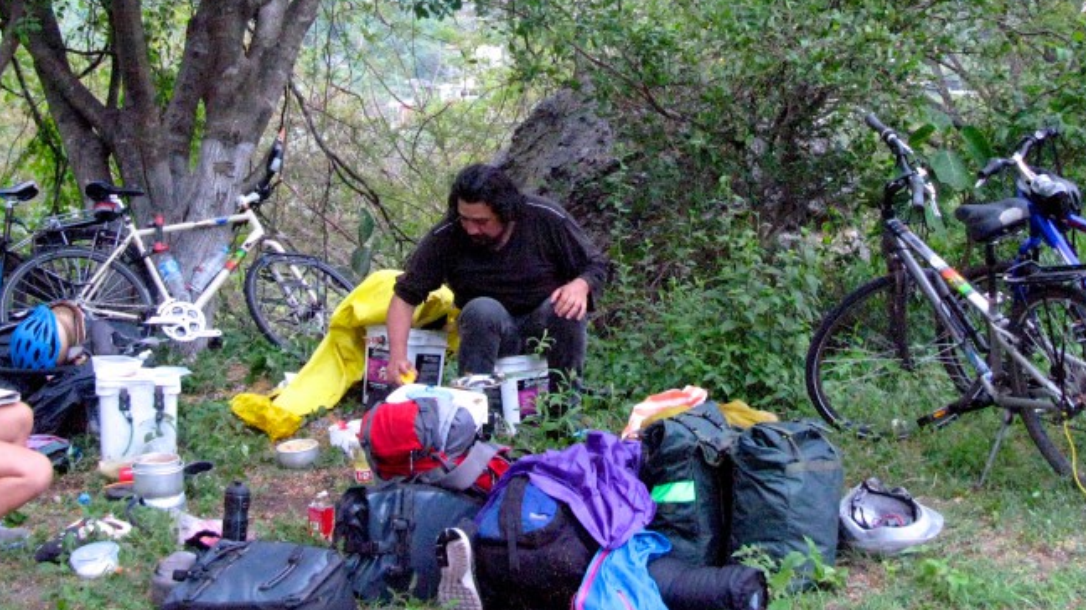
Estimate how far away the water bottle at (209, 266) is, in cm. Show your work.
Edges: (228, 247), (191, 288)
Physical size: about 29.9 cm
Size in pixels = sqrt((228 - 191)^2 + (288 - 247)^2) = 55 px
Focal length: about 1300 px
Depth = focal length * physical size / size in pixels = 1300 * 29.9 / 55 = 706.7 cm
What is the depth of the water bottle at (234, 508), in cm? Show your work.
Edges: (238, 481), (234, 542)
Physical size: about 17.7 cm
Size in pixels = sqrt((238 - 234)^2 + (542 - 481)^2) = 61 px
Depth = focal length * physical size / size in pixels = 1300 * 17.7 / 61 = 377.2 cm
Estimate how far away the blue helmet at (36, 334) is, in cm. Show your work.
Edges: (37, 305), (37, 372)
Physical size: about 27.4 cm
Size in pixels = 372 - 305 = 67 px
Depth = focal length * physical size / size in pixels = 1300 * 27.4 / 67 = 531.6 cm
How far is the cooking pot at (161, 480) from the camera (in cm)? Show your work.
Edges: (133, 477), (184, 477)
Physical size: about 17.7 cm
Size in pixels = 184 - 133 = 51 px
Depth = focal length * physical size / size in pixels = 1300 * 17.7 / 51 = 451.2 cm
